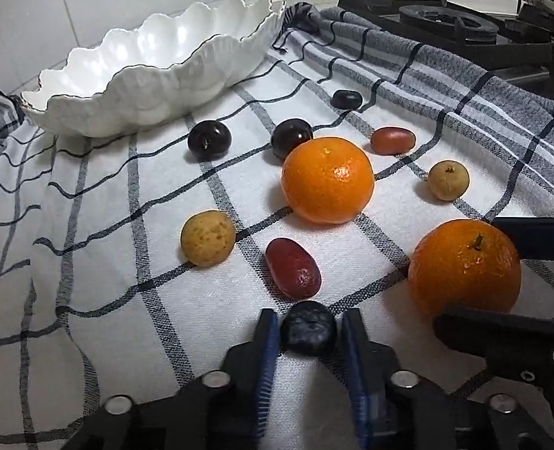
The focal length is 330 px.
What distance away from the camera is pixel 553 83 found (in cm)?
25.4

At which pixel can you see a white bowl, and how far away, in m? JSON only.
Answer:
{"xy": [143, 96], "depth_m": 0.203}

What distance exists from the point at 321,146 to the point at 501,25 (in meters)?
0.36

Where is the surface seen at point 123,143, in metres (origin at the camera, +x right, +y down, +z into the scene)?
(-0.130, -0.069, 0.249)

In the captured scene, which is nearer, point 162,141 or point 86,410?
point 86,410

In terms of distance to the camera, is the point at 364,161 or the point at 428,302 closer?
the point at 428,302

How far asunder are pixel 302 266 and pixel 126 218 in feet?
0.39

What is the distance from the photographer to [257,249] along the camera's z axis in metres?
0.16

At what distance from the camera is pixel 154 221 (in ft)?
0.60

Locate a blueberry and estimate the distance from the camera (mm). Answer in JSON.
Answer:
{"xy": [308, 328], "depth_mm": 114}

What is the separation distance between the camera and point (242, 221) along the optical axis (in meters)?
0.17

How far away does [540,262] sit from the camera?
0.409 ft

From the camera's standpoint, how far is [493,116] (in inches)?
7.45

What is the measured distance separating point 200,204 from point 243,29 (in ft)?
0.89

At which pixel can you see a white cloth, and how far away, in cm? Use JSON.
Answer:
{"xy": [111, 278], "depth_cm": 15.8}

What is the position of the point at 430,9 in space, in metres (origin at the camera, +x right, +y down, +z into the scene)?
(0.183, -0.273, 0.313)

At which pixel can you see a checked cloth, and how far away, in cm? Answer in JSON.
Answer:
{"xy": [100, 246], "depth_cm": 17.6}

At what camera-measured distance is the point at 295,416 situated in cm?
10.4

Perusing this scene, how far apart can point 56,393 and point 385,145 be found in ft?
0.75

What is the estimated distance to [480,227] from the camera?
10.6 cm

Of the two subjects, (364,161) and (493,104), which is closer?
(364,161)
